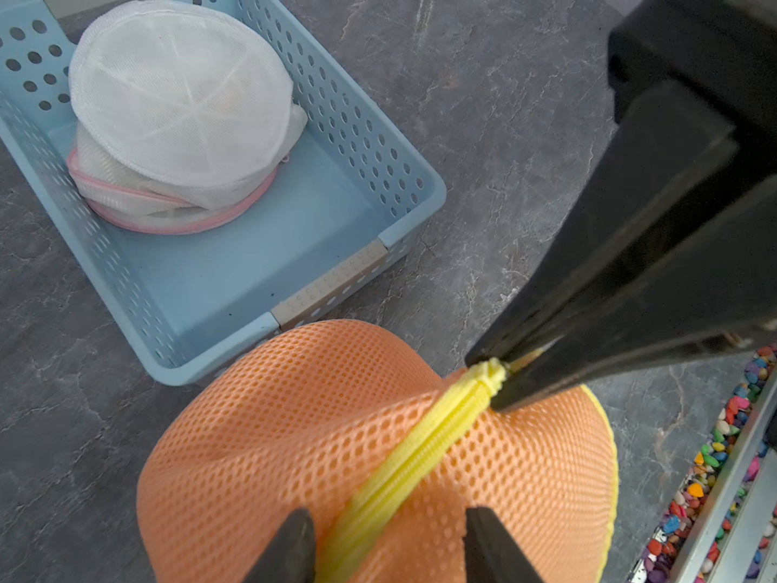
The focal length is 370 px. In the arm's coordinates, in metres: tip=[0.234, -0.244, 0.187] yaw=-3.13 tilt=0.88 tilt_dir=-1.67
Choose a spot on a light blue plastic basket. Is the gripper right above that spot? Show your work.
Light blue plastic basket: pixel (209, 292)
Where the gripper would land: (385, 527)
Error right in the picture: about -0.118 m
Error up in the picture: about 0.141 m
Picture right, in the arm's axes = (cos(yaw), sin(yaw)) = (cos(-3.13), sin(-3.13)) = (-1.000, -0.012)
Picture up, in the arm's axes = (-sin(yaw), cos(yaw)) = (0.012, -1.000)
Move = error right * picture right + error up * picture up = -0.118 * (-1.000, -0.012) + 0.141 * (0.012, -1.000) = (0.120, -0.140) m
New position = tip + move = (0.234, -0.244) + (0.120, -0.140) = (0.354, -0.384) m
Length of the move = sqrt(0.120^2 + (-0.140)^2) = 0.184 m
Lined up (within 0.02 m)? 0.184 >= 0.02, so no
